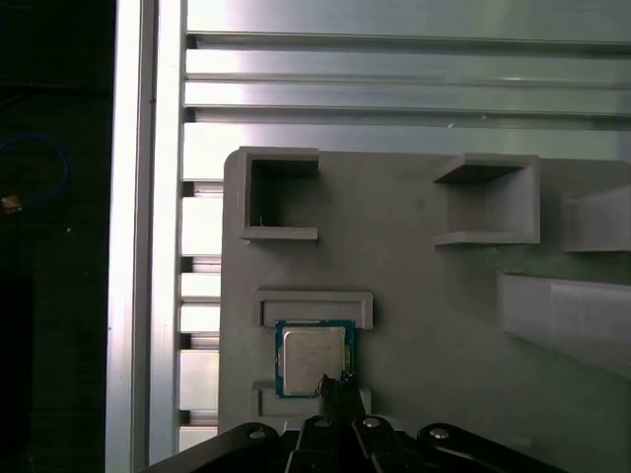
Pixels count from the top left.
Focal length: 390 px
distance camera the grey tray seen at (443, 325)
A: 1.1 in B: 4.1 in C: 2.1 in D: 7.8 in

D

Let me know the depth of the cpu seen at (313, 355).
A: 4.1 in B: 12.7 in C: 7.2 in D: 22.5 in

C

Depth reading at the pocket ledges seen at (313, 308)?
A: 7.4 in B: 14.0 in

A

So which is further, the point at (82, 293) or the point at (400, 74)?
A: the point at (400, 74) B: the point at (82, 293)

B

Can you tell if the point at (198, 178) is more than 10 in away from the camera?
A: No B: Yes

A

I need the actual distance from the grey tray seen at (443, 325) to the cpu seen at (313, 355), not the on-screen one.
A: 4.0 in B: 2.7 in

B

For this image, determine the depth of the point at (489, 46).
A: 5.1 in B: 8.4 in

B

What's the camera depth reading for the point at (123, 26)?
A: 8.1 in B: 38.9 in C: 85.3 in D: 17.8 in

A

